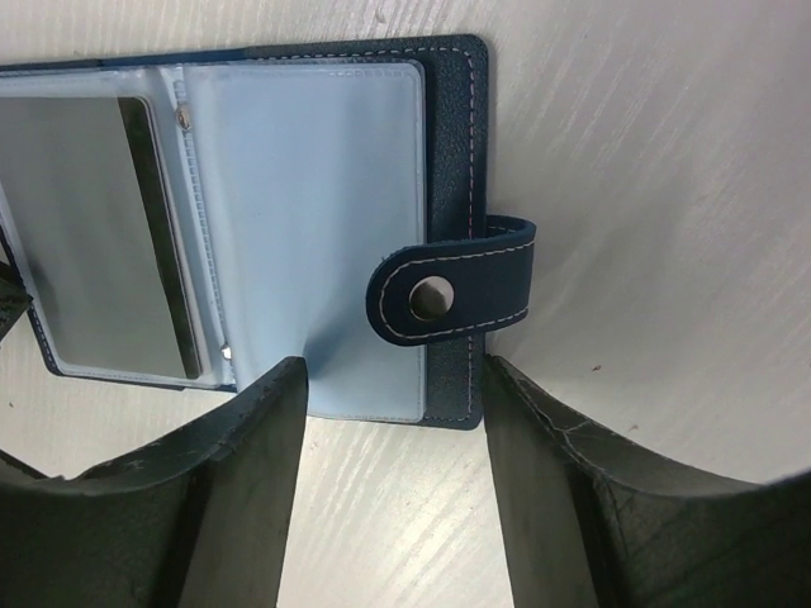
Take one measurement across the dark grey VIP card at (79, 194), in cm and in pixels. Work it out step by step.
Real size: about 8.6 cm
Edges: (60, 98), (116, 370)
Size in pixels = sqrt((116 - 60)^2 + (370 - 98)^2) = 278 px
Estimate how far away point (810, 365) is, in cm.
12.7
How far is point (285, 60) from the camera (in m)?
0.128
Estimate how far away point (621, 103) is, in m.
0.116
